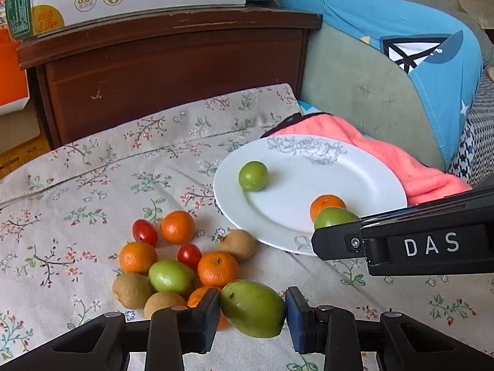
From the camera's view, compared with the dark wooden cabinet at 172,72, is the white plate at 370,183 right or left?
Answer:
right
Going by the image alone, is the small green fruit at 252,176 on the right or the left of the white plate at 370,183?
Answer:
left
Assuming the white plate at 370,183 stays put, should the dark wooden cabinet at 172,72 be carried down or up in the picture to reach it?
Answer:
down
Check this for me: is the small green fruit at 252,176 wider than 0.02m? Return a boolean.
Answer:
true
On the screen, which way vertically is the dark wooden cabinet at 172,72 from the small green fruit at 252,176? Up or down?
Answer:
up
